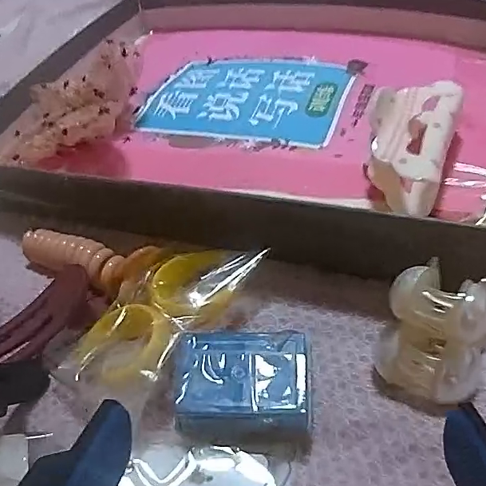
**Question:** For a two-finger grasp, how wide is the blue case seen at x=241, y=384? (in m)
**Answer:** 0.043 meters

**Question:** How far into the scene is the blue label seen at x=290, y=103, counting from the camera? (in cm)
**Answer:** 26.9 centimeters

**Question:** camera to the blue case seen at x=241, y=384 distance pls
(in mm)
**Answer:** 148 millimeters

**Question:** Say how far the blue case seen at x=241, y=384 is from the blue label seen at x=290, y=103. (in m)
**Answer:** 0.182 meters

